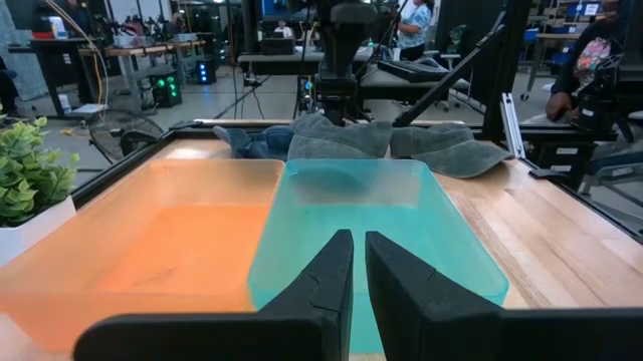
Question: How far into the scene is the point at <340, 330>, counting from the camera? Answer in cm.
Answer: approximately 5.7 cm

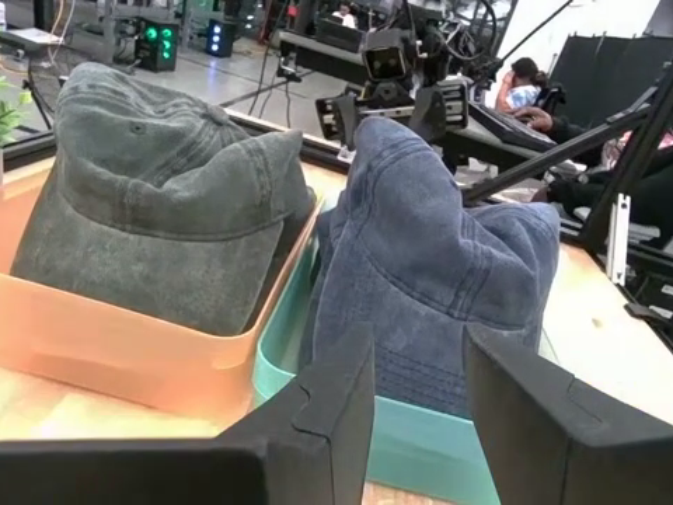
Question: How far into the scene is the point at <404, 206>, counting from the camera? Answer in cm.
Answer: approximately 27.3 cm

